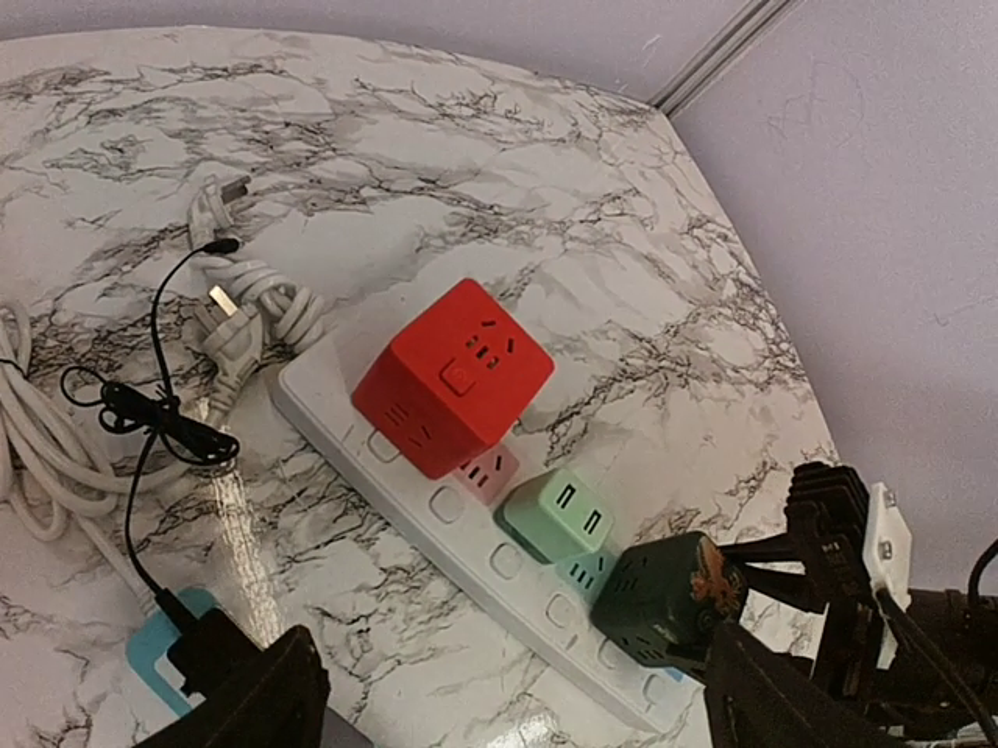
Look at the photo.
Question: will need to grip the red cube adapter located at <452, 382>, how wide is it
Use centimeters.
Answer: About 7.9 cm

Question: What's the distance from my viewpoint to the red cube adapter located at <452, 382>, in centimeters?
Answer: About 20.8 cm

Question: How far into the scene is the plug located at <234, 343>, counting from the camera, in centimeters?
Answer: About 23.2 cm

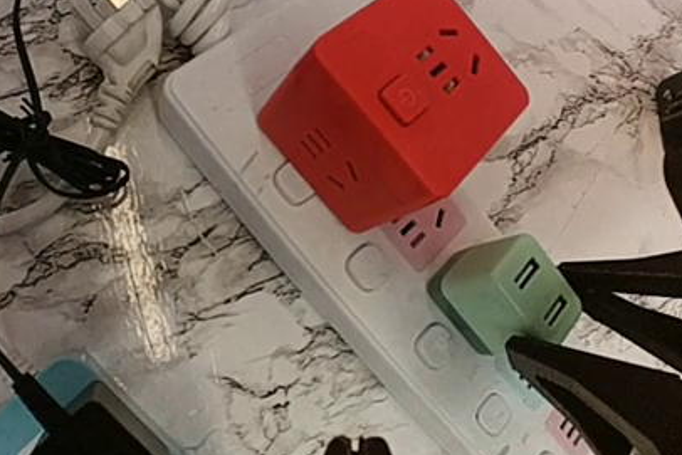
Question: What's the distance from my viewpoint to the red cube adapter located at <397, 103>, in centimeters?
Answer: About 16.0 cm

